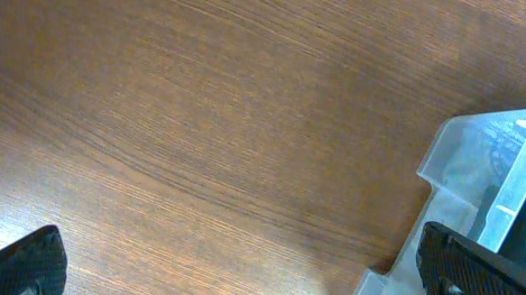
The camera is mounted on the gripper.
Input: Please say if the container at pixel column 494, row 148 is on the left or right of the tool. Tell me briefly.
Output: Right, that's it.
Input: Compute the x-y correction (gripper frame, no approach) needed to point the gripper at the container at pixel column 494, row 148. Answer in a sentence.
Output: It's 18.9 centimetres to the right and 7.0 centimetres down in the gripper's frame.
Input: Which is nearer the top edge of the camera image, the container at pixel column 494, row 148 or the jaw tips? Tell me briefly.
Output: The container at pixel column 494, row 148 is nearer the top of the camera image than the jaw tips.
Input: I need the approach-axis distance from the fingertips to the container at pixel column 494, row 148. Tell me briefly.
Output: Something like 16.3 centimetres.
